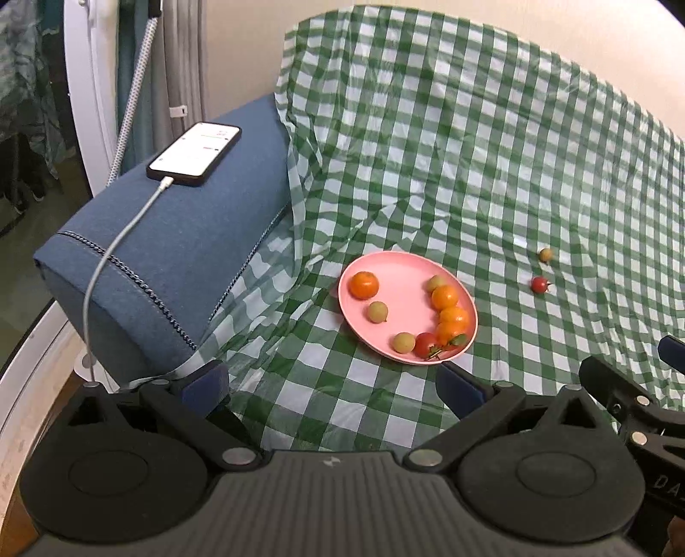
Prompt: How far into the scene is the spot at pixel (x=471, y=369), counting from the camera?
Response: It's roughly 14.7 inches from the lens.

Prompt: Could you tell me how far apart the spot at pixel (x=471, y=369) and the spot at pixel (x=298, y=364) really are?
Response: approx 8.7 inches

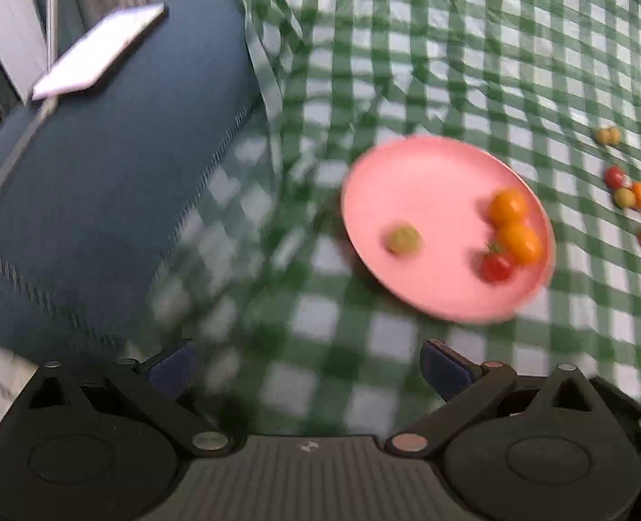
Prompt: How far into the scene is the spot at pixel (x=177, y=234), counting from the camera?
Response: It's roughly 9.9 inches from the lens.

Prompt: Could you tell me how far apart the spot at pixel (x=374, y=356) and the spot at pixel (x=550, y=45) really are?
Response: approx 21.9 inches

